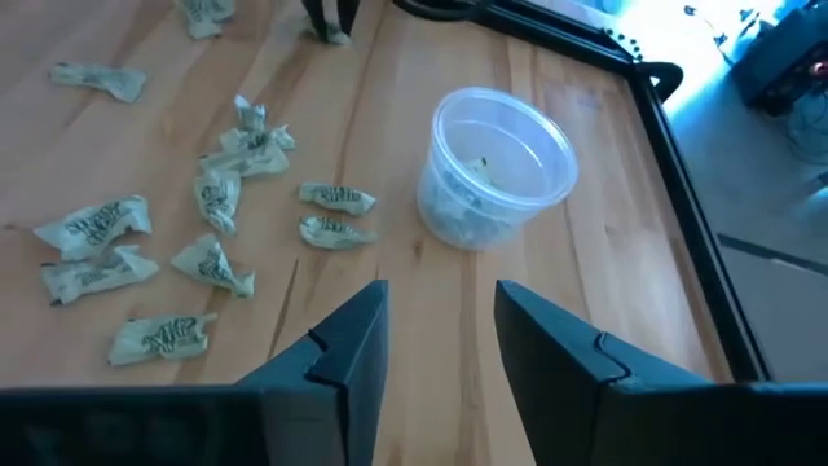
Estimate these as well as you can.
| fingertips → the translucent cup | 9.9 inches |
